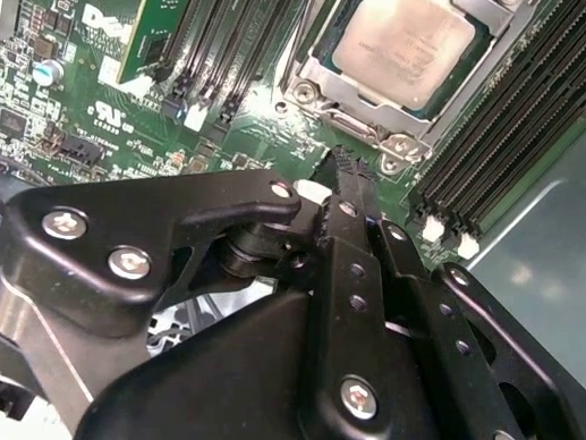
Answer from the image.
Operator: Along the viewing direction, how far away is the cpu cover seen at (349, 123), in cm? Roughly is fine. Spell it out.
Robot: Nineteen centimetres.
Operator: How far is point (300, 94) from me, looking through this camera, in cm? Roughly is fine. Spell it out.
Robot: Eighteen centimetres.
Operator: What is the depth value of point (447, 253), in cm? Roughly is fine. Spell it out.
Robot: Twenty-three centimetres.
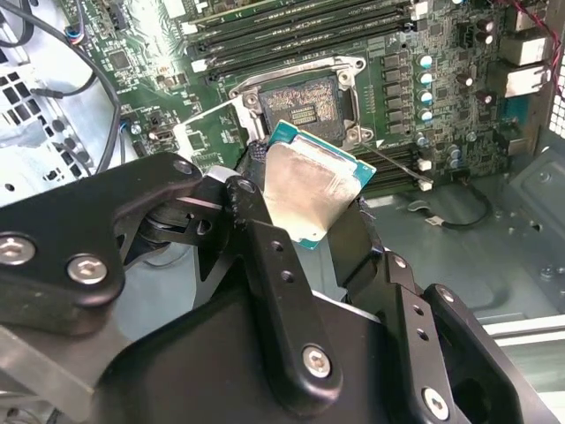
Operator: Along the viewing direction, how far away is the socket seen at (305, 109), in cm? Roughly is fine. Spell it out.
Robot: Twenty-seven centimetres.
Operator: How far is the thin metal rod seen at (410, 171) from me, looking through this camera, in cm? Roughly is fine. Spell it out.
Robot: Twenty-nine centimetres.
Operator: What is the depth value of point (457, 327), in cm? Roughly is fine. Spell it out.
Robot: Ten centimetres.
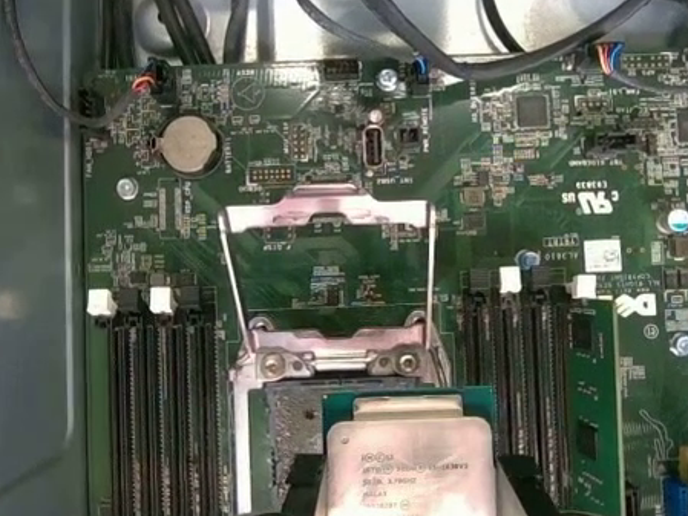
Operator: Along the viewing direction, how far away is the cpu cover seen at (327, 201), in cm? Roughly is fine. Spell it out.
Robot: Twenty-two centimetres.
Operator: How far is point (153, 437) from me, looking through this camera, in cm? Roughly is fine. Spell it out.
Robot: Twenty-two centimetres.
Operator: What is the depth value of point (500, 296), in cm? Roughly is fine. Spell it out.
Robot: Twenty centimetres.
